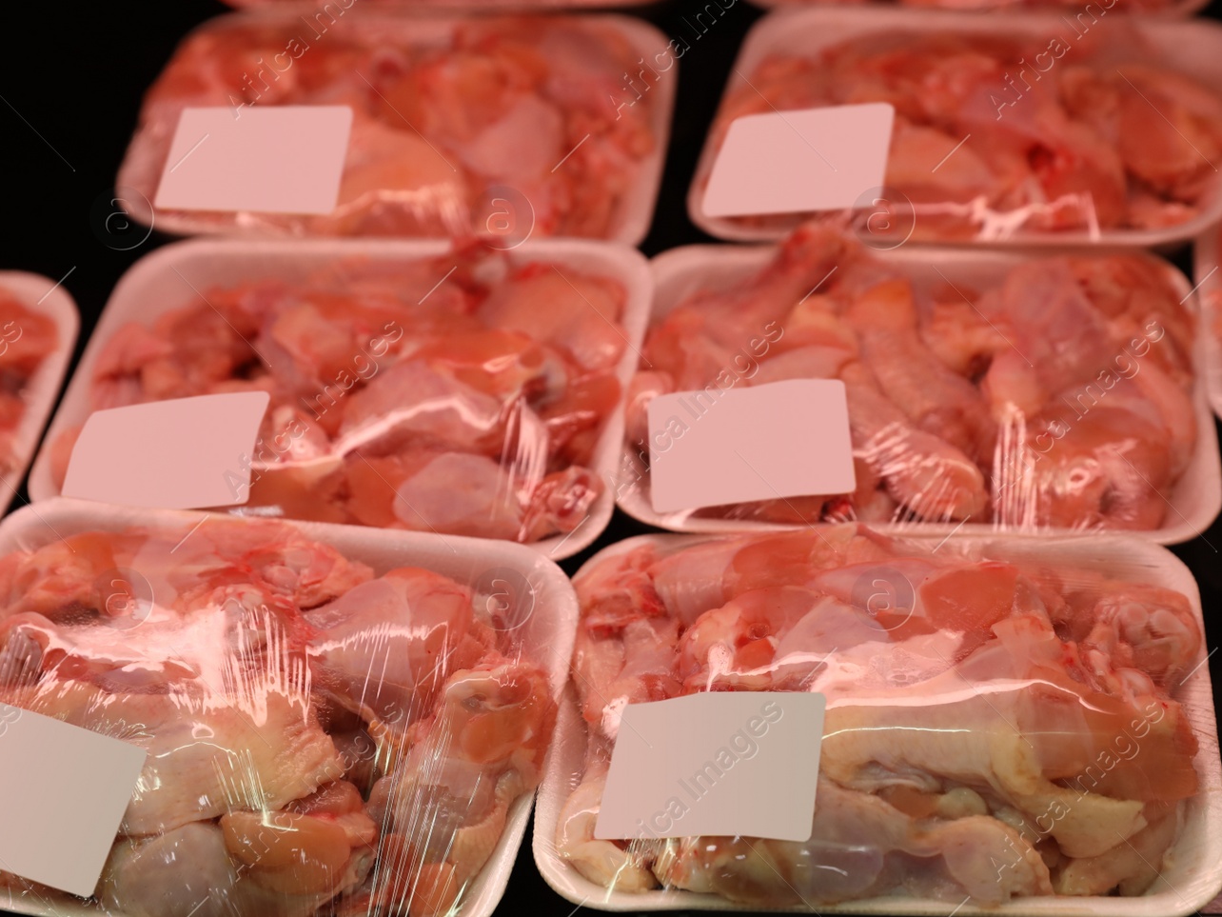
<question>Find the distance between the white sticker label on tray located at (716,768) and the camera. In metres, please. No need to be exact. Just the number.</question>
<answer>0.63</answer>
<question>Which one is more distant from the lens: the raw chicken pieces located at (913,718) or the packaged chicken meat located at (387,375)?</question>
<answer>packaged chicken meat</answer>
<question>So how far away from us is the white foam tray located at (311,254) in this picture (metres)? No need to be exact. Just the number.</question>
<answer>0.82</answer>
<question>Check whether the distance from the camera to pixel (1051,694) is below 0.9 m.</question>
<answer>Yes.</answer>
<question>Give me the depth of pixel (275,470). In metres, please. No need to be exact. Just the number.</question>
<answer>0.74</answer>
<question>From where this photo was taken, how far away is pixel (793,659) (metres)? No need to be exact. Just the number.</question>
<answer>0.65</answer>
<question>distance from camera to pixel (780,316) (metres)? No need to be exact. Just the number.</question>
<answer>0.77</answer>
